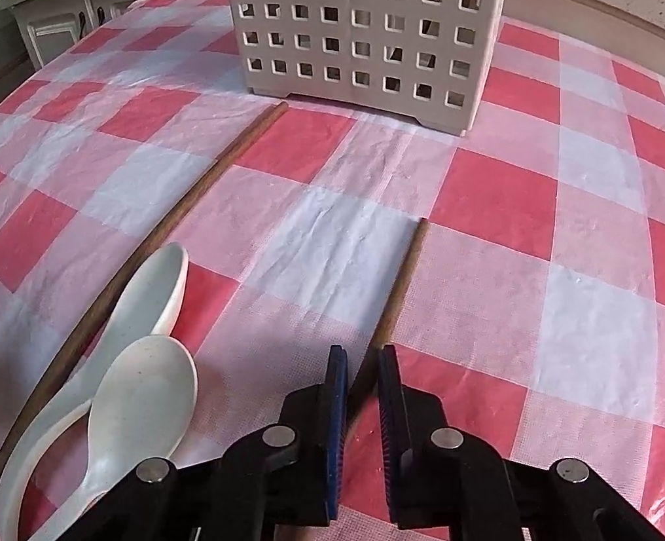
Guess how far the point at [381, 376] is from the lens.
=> 10.8cm
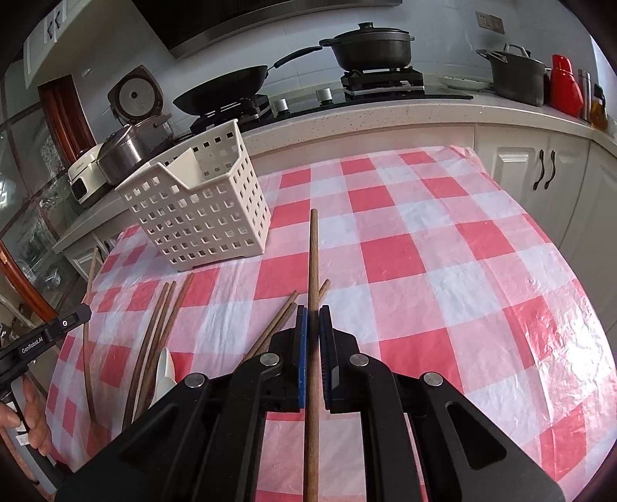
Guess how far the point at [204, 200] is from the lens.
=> 22.5cm
